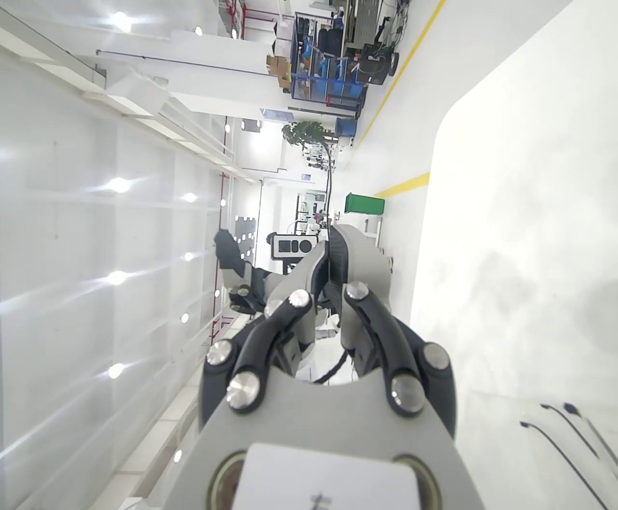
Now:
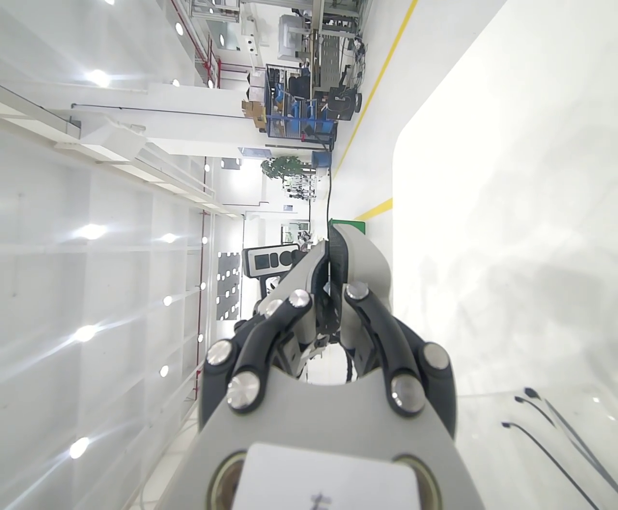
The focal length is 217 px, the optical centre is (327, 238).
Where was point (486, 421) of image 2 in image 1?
[502, 416]
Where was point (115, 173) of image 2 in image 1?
[140, 128]
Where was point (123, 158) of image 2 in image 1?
[147, 112]
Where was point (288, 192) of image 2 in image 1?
[308, 160]
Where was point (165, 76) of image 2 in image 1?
[187, 22]
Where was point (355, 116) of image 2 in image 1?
[388, 80]
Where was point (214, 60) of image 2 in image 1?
[238, 5]
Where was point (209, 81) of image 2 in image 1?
[233, 30]
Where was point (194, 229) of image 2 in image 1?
[213, 191]
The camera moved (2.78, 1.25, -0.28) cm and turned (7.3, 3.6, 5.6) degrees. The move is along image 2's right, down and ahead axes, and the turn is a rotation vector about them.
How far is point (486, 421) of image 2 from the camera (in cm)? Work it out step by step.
Match in image 1: (502, 416)
Lens distortion: small
Without the rotation = (502, 416) rotated by (-7.3, -3.6, -5.6) degrees = (517, 437)
Parallax in x = 517 − 486 = 31 px
Pixels from centre = 517 − 327 = 190 px
Depth = (focal length × move right − pixels from centre × move ahead) ÷ parallax = (217 × 2.78 − 190 × (-0.28)) ÷ 31 = (603.26 − (-53.2)) ÷ 31 = 656.46 ÷ 31 = 21.2 cm
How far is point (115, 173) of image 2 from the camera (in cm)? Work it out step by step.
Match in image 1: (140, 128)
Lens distortion: small
Without the rotation = (140, 128) rotated by (-7.3, -3.6, -5.6) degrees = (117, 175)
Parallax in x = 117 − 115 = 2 px, too small to triangulate
Estimated depth ≈ 425.3 cm
